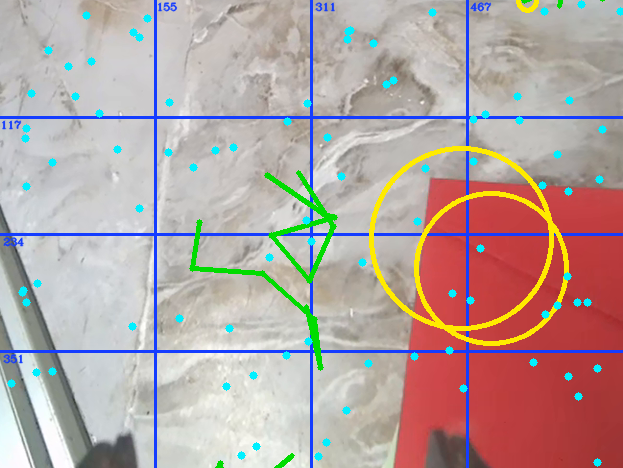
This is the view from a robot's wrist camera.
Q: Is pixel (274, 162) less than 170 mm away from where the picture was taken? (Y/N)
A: N
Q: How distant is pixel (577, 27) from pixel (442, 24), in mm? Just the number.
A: 52
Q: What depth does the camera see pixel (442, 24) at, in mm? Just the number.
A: 262
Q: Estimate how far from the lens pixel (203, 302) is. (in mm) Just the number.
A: 274
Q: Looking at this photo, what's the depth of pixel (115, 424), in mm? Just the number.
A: 277
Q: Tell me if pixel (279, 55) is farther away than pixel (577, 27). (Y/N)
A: Y
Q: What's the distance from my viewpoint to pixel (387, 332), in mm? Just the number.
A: 242
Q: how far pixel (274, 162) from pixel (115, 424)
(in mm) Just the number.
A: 118
